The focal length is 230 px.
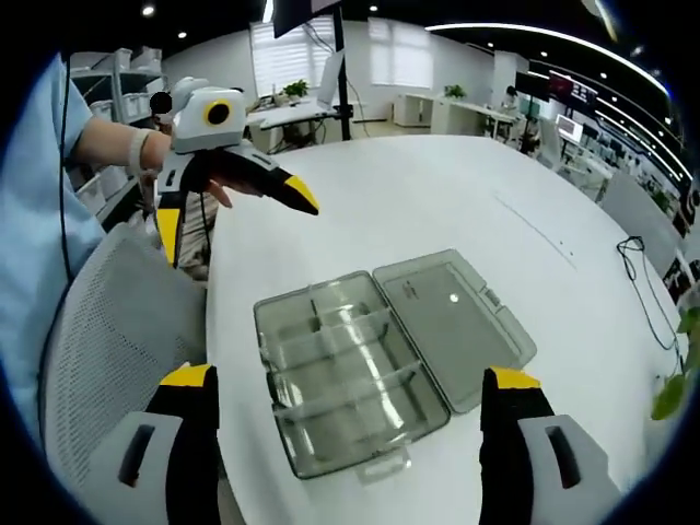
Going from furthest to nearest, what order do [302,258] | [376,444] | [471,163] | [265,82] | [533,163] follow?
[265,82] → [533,163] → [471,163] → [302,258] → [376,444]

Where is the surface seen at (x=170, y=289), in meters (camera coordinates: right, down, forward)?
(-0.222, 0.026, 0.220)

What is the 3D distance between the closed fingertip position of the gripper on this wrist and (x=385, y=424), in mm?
81

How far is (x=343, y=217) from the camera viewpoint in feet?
1.216

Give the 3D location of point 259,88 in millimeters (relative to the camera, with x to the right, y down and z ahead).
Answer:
(-1743, -3435, 3172)

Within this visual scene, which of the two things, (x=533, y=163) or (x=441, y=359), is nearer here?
(x=441, y=359)

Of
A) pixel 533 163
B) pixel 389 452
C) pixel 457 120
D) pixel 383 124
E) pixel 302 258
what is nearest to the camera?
pixel 389 452

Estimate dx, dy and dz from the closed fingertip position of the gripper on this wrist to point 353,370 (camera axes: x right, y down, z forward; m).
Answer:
(-0.001, 0.032, 0.072)

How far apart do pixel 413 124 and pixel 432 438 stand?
4.873 metres

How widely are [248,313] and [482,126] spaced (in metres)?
4.362

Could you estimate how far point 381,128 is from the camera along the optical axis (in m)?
3.721

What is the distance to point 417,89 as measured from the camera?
12.036ft

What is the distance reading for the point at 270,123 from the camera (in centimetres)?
64.2

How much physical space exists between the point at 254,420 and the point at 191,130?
26.9cm

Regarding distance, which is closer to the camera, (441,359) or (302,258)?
(441,359)

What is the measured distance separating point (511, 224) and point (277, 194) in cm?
39.4

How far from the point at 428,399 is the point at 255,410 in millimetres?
151

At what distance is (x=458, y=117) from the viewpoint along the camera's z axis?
277.6 cm

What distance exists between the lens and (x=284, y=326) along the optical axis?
23.2cm

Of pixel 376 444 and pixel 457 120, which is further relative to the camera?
pixel 457 120

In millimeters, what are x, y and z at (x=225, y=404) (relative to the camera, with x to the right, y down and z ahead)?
(-120, 130, 169)

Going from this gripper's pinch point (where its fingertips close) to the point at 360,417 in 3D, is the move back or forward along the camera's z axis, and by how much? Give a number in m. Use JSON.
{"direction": "forward", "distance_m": 0.040}

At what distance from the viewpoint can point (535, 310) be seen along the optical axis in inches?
8.77

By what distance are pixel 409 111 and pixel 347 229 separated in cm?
456.0

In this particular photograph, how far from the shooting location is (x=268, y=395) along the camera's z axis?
0.180 metres

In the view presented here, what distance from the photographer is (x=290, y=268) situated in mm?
294

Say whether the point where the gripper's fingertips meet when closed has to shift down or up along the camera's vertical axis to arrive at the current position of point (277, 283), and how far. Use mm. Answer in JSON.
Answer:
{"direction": "up", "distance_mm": 42}
